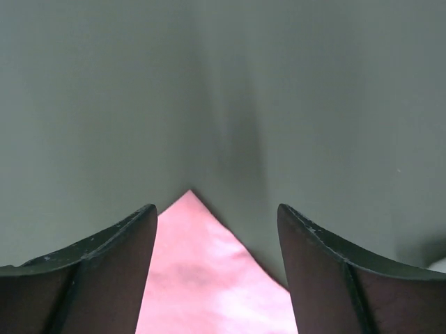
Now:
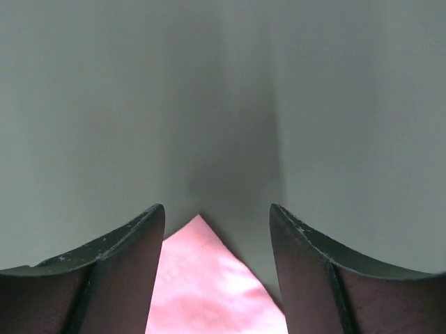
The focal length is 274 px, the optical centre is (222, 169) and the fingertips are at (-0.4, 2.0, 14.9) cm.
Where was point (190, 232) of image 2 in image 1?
[182, 205]
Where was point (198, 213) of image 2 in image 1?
[189, 189]
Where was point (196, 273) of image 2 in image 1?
[190, 240]
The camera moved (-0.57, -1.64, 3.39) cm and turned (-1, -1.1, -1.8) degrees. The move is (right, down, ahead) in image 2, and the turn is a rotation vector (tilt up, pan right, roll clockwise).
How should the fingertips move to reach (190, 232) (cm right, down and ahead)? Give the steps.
Same point in image 1: (182, 205)
Lens distortion: small
With the camera's turn undone = (182, 205) rotated by (1, 1.1, 1.8) degrees = (186, 199)
Parallax in y = 199 - 232 = -33 px
Pixels from centre = 199 - 169 = 30 px
Depth = (focal length * move down - pixels from centre * move ahead) / parallax = (274 * (-1.64) - 30 * 3.39) / (-33) = (-449.36 - 101.7) / (-33) = -551.06 / (-33) = 16.7 cm
Right of the camera = (x - centre x) * depth / focal length = (190 - 222) * 16.7 / 274 = -2.0 cm
Down from the camera = (y - centre y) * depth / focal length = (232 - 169) * 16.7 / 274 = 3.8 cm
From the fingertips = (right, down, depth) - fingertips = (-2.0, 3.8, 16.7) - (-0.4, 2.0, 14.9) = (-1.6, 1.8, 1.8) cm
Would the fingertips close on that exact spot? no
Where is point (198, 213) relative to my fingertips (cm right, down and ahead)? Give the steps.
Same point in image 1: (189, 189)
Lens distortion: small
With the camera's turn undone = (189, 189) rotated by (1, 1.1, 1.8) degrees = (194, 183)
Parallax in y = 183 - 213 = -30 px
Pixels from centre = 183 - 169 = 14 px
Depth = (focal length * move down - pixels from centre * move ahead) / parallax = (274 * (-1.64) - 14 * 3.39) / (-30) = (-449.36 - 47.46) / (-30) = -496.82 / (-30) = 16.6 cm
Right of the camera = (x - centre x) * depth / focal length = (198 - 222) * 16.6 / 274 = -1.5 cm
Down from the camera = (y - centre y) * depth / focal length = (213 - 169) * 16.6 / 274 = 2.7 cm
From the fingertips = (right, down, depth) - fingertips = (-1.5, 2.7, 16.6) - (-0.4, 2.0, 14.9) = (-1.1, 0.7, 1.7) cm
Would the fingertips close on that exact spot? maybe
